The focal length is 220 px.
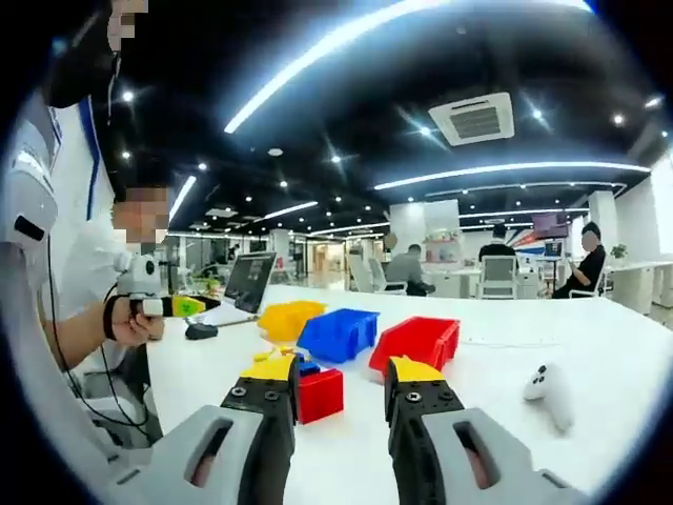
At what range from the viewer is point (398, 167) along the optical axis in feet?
11.70

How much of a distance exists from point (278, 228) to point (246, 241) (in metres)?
0.85

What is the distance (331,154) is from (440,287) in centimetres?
262.9

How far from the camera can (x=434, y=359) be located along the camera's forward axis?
287mm

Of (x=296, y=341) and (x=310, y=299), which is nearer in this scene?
(x=296, y=341)

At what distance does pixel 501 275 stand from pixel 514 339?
2.19 meters

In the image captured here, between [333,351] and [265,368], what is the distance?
33.6 centimetres

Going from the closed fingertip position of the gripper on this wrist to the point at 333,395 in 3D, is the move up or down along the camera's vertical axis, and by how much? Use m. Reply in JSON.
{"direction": "down", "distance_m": 0.124}

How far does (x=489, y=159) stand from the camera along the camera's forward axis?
2.80 meters

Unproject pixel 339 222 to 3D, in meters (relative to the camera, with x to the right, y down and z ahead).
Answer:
(-0.045, -0.733, 5.185)

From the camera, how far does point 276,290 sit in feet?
4.84

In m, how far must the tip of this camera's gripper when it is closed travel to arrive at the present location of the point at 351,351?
0.32

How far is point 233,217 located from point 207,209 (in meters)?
0.79

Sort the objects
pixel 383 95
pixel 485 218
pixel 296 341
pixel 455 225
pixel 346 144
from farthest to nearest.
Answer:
pixel 485 218
pixel 455 225
pixel 346 144
pixel 383 95
pixel 296 341

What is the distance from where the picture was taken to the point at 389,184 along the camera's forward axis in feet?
13.33

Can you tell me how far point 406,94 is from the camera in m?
1.88

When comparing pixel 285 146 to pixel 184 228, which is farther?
pixel 184 228

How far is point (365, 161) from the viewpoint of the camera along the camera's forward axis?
3.43m

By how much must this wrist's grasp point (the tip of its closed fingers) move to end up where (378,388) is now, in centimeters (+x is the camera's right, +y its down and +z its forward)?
(4.8, 16.2, 17.9)

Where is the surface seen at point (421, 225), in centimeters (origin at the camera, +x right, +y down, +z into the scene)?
(175.3, -61.5, 462.4)

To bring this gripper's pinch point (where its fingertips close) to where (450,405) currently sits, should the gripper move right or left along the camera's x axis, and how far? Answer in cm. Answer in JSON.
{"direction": "right", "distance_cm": 2.8}

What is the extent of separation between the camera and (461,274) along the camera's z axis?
2922 mm

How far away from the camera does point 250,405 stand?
61 millimetres

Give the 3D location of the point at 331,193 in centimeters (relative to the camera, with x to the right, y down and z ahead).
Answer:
(-20.3, -132.7, 473.5)

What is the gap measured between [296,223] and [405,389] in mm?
5320

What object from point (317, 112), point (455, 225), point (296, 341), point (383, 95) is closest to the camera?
point (296, 341)

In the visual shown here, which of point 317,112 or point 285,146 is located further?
point 285,146
